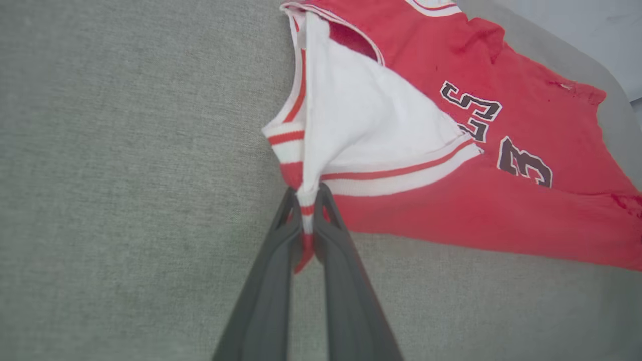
depth of the point at <178, 308> - 13.8 centimetres
camera range gap the point at <246, 69> over the point at <180, 158> - 2.9 centimetres
the point at <106, 48> distance to camera - 15.7 centimetres
distance from the point at <178, 308> to the point at <478, 61> - 34.2 centimetres
